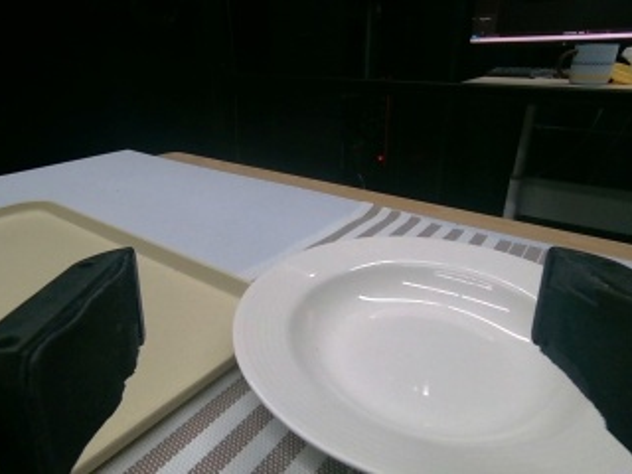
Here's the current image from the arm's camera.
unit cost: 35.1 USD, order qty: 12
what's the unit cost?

The unit cost is 35.1 USD.

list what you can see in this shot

A white dish, a beige tray, a white sheet or board, a striped mat, two dark gripper fingers, and a mug and part of a screen in the background.

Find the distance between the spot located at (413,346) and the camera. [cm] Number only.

25.9

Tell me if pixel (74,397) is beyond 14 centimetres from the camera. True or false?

False

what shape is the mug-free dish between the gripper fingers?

It's round, with a wide rim and a sunken middle.

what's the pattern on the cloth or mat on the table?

It has grey-brown and white stripes.

